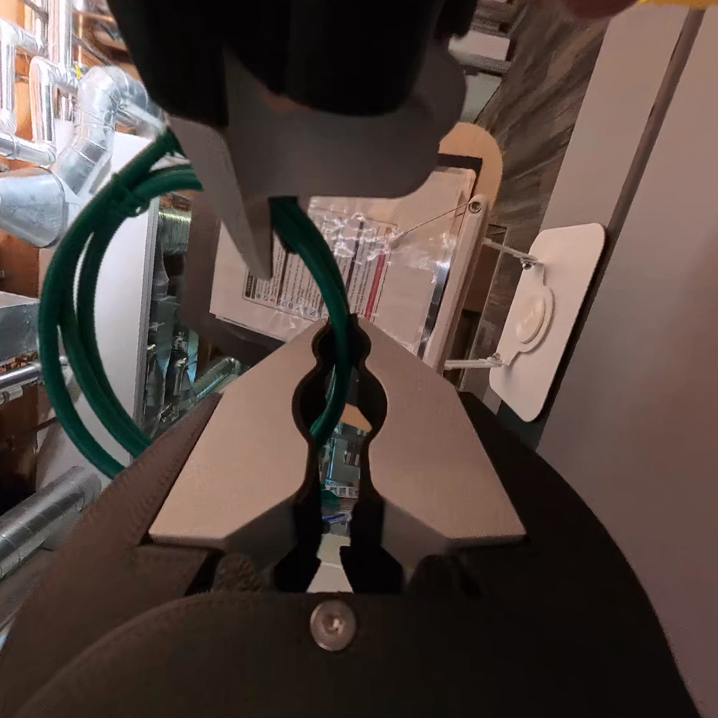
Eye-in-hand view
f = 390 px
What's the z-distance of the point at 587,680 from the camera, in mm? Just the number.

47

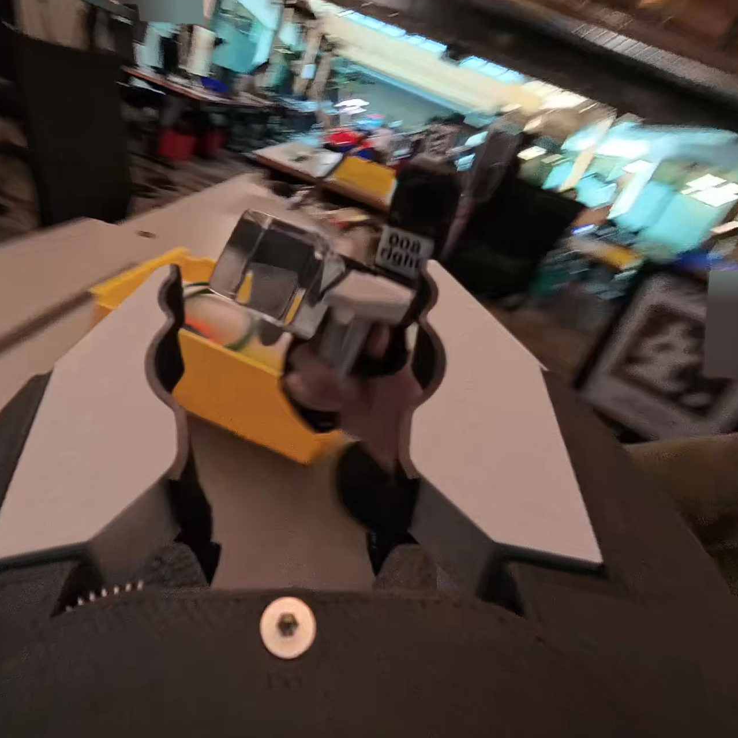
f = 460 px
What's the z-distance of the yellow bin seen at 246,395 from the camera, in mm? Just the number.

475

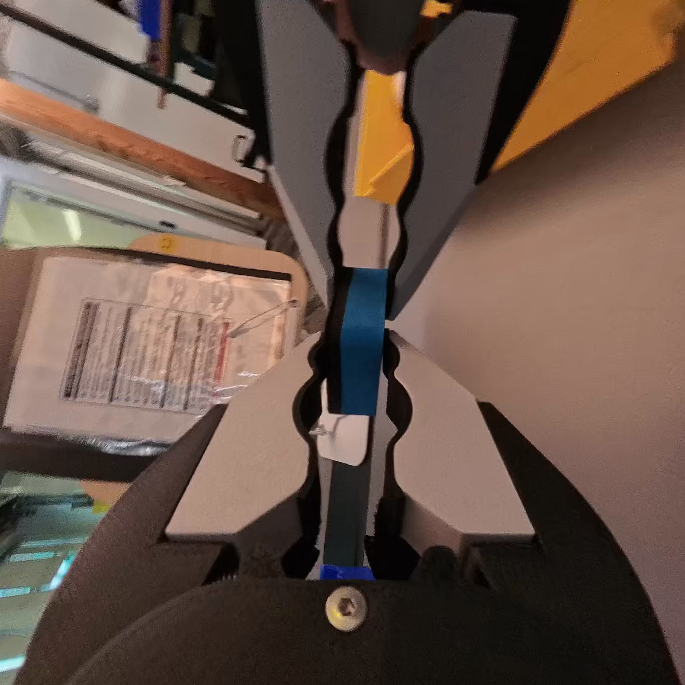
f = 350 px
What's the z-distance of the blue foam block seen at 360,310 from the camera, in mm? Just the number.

128

